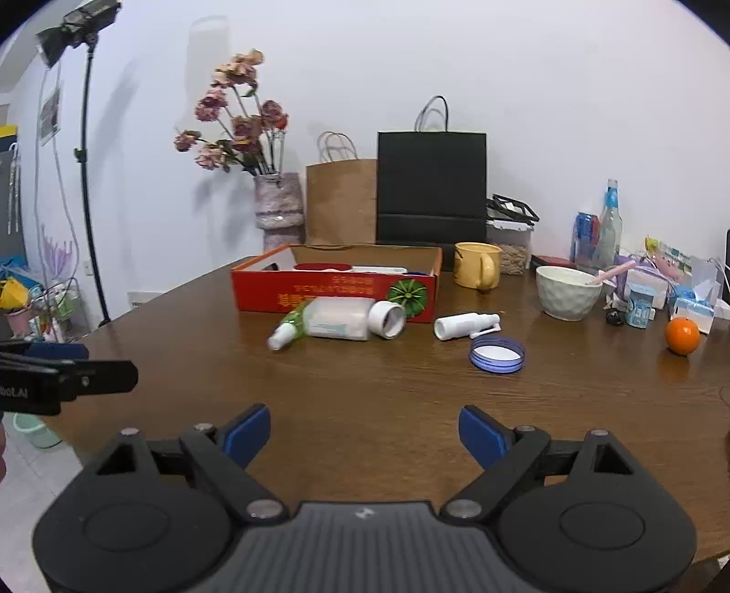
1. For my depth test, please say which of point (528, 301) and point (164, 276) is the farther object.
point (164, 276)
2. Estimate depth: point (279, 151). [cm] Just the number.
85.0
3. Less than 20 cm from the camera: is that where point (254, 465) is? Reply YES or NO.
NO
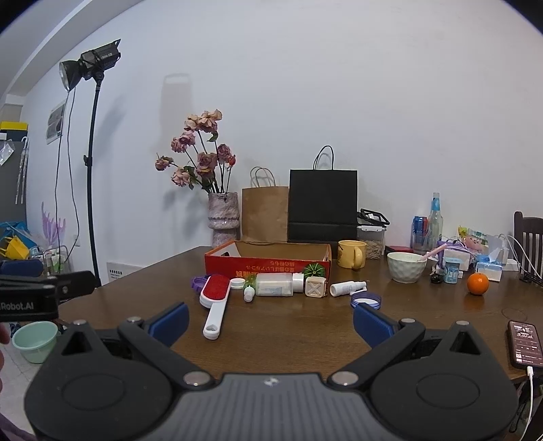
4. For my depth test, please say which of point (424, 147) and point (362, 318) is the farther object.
point (424, 147)
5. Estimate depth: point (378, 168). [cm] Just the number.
90.7
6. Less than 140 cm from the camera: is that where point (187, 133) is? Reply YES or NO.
YES
